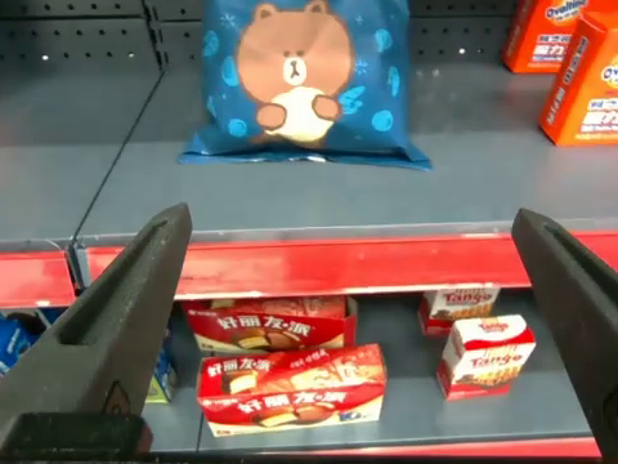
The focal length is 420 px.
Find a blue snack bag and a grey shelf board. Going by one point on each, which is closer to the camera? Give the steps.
Blue snack bag: at (308, 57), depth ≈ 30.5 cm
Grey shelf board: at (534, 413), depth ≈ 59.7 cm
Compare the depths: 30.5 < 59.7
Closer to the camera: blue snack bag
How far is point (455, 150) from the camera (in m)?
0.37
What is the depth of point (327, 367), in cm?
53.4
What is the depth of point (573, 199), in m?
0.32
